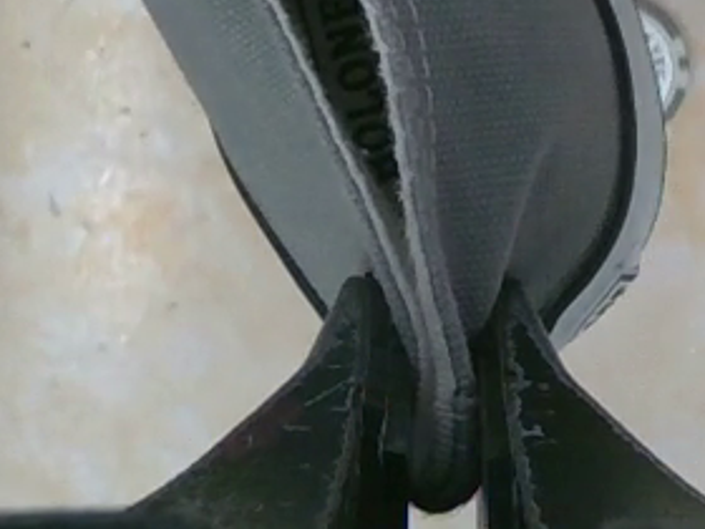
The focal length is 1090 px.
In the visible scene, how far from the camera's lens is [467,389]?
11.4 centimetres

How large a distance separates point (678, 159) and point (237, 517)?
0.23 m

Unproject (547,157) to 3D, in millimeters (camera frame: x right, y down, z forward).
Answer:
(26, -14, 140)

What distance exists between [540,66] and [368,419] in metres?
0.06

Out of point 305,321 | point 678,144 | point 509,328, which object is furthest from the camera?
point 305,321

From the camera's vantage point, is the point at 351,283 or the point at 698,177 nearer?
the point at 351,283

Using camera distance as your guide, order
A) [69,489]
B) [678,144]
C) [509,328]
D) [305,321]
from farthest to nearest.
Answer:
[69,489]
[305,321]
[678,144]
[509,328]

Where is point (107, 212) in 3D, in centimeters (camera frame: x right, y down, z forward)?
(-7.3, -1.6, 33.9)

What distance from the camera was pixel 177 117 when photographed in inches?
12.68

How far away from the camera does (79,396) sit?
0.36 m

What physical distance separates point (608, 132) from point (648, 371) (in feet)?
0.56

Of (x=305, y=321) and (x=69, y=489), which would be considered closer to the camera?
(x=305, y=321)

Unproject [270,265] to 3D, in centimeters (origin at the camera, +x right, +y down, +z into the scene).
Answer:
(-2.3, 0.0, 32.9)

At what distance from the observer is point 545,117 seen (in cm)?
14.0

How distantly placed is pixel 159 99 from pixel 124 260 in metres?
0.05

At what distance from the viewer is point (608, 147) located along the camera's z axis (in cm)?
15.1

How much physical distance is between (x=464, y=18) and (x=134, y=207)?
0.724 feet

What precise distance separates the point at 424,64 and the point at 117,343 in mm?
246

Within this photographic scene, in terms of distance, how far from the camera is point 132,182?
333 millimetres

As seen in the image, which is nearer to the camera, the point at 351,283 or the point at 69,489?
the point at 351,283

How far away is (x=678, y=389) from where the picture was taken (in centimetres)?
30.6

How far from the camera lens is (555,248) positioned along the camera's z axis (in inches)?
5.65

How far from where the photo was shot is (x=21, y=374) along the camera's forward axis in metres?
0.37
